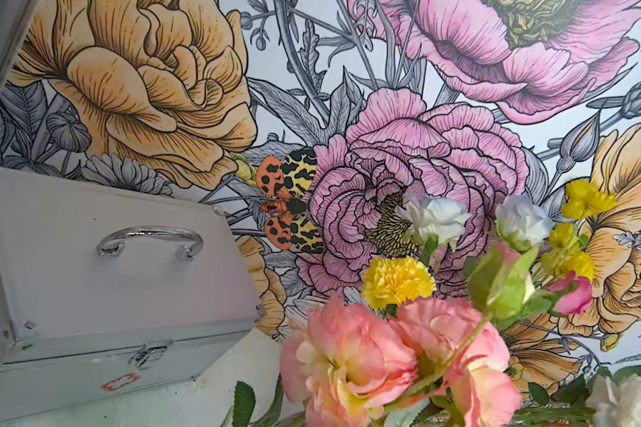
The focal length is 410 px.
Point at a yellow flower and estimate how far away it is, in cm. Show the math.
Position in the image: (399, 281)
Edge pixels: (364, 283), (434, 283)
Size in the image = 434 - 364 = 70 px
Actual size ≈ 6.8 cm
Distance from the camera = focal length × actual size / size in the image = 410 × 6.8 / 70 = 39.8 cm
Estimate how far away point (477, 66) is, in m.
0.48
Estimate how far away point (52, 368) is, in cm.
33.9
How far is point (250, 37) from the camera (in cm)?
45.8
